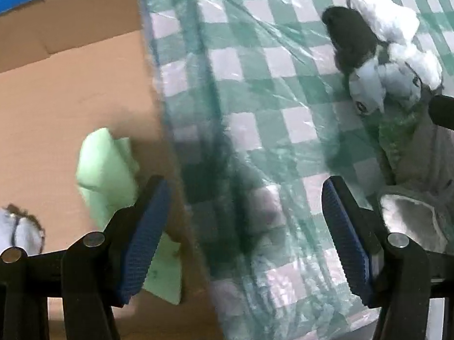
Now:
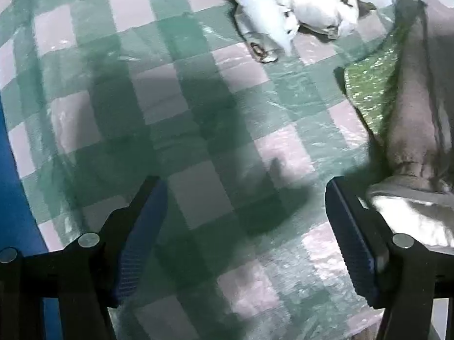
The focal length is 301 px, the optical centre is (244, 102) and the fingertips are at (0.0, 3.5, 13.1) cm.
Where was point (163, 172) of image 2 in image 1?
[299, 175]
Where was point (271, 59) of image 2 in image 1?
[367, 114]
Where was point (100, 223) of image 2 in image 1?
[260, 203]
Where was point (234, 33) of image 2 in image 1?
[345, 93]
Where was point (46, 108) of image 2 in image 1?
[222, 118]
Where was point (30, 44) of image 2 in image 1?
[204, 69]
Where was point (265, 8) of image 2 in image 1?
[373, 81]
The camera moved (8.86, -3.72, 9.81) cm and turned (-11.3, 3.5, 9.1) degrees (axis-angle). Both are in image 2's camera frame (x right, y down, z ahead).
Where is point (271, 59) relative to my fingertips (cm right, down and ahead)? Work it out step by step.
Same point in image 1: (367, 114)
Lens distortion: too large to triangulate
Depth by eye ≈ 20.4 cm
Right of the camera = (x - centre x) * depth / focal length = (271 - 244) * 20.4 / 301 = 1.8 cm
Down from the camera = (y - centre y) * depth / focal length = (59 - 102) * 20.4 / 301 = -2.9 cm
From the fingertips = (right, down, depth) - fingertips = (1.8, -2.9, 20.4) - (0.0, 3.5, 13.1) = (1.8, -6.4, 7.3) cm
Between the fingers? no
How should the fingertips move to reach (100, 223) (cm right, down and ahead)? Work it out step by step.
Same point in image 1: (260, 203)
Lens distortion: too large to triangulate
Depth by eye ≈ 15.4 cm
Right of the camera ≈ -8.6 cm
Down from the camera ≈ 7.2 cm
From the fingertips = (right, down, depth) - fingertips = (-8.6, 7.2, 15.4) - (0.0, 3.5, 13.1) = (-8.6, 3.7, 2.3) cm
Between the fingers? no
